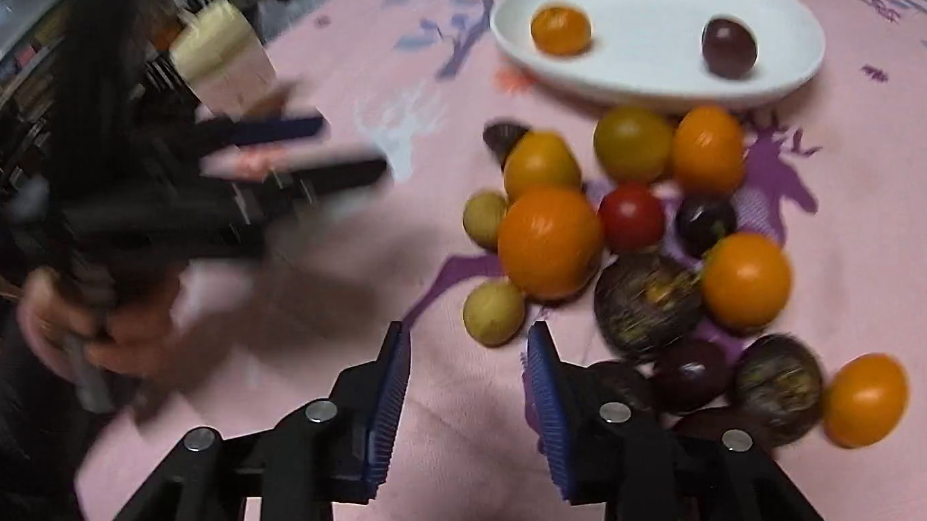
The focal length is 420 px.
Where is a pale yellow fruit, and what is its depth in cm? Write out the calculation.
Location: (495, 310)
Endpoints: (471, 335), (517, 289)
Apparent size = √((517 − 471)² + (335 − 289)²) = 65 px
Physical size ≈ 2.6 cm
Depth = focal length × physical size / apparent size = 420 × 2.6 / 65 = 16.8 cm
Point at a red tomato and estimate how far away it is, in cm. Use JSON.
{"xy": [634, 218], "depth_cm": 16.4}
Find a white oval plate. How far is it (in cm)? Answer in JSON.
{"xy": [649, 8], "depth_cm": 29.9}
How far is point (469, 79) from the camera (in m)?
0.294
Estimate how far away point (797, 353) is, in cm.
11.0
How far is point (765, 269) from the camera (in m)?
0.122
